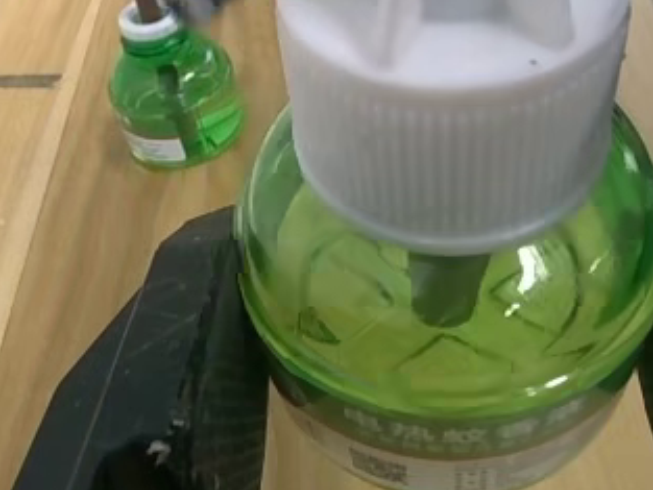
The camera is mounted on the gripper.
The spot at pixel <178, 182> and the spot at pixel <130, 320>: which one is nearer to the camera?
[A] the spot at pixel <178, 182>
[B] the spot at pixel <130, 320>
[B] the spot at pixel <130, 320>
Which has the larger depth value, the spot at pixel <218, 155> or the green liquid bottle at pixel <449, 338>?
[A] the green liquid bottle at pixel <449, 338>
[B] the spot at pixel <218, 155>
[B] the spot at pixel <218, 155>
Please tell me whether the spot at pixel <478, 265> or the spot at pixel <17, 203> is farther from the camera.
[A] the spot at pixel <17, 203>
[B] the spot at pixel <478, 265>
[A] the spot at pixel <17, 203>
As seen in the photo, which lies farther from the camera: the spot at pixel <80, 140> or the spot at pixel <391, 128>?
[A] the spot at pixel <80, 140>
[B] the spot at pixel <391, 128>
[A] the spot at pixel <80, 140>
